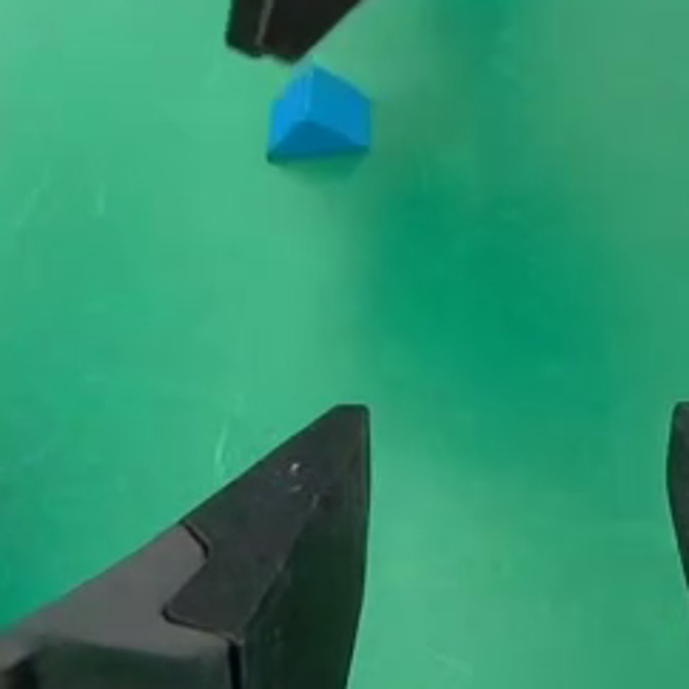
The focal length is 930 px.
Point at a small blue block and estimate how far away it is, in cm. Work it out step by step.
Location: (323, 109)
Edge pixels: (274, 112), (368, 112)
Span in the image = 368 - 274 = 94 px
Actual span ≈ 3.5 cm
Depth = focal length × actual span / span in the image = 930 × 3.5 / 94 = 34.6 cm
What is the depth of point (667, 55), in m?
0.359
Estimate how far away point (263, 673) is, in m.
0.064
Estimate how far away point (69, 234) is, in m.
0.343
